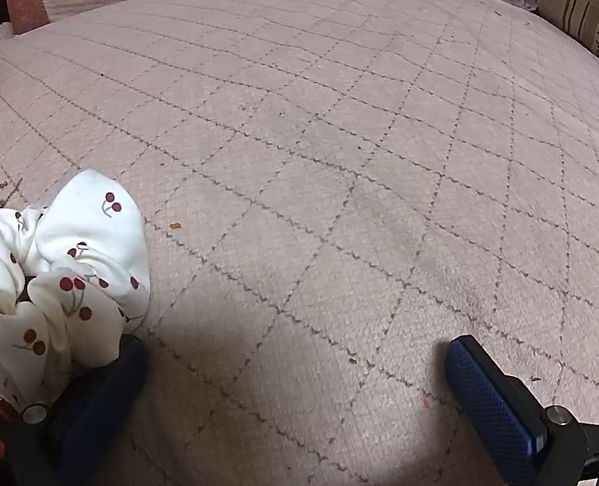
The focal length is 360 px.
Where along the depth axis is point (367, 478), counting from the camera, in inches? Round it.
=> Roughly 3 inches.
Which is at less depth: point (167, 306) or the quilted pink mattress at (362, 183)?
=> Point (167, 306) is in front.
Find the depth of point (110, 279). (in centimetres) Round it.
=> Depth: 9 centimetres.
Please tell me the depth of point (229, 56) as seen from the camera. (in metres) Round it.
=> Maybe 0.23 metres.
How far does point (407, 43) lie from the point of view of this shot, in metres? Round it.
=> Point (407, 43) sits about 0.25 metres away.
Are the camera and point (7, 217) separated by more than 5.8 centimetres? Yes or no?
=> Yes.
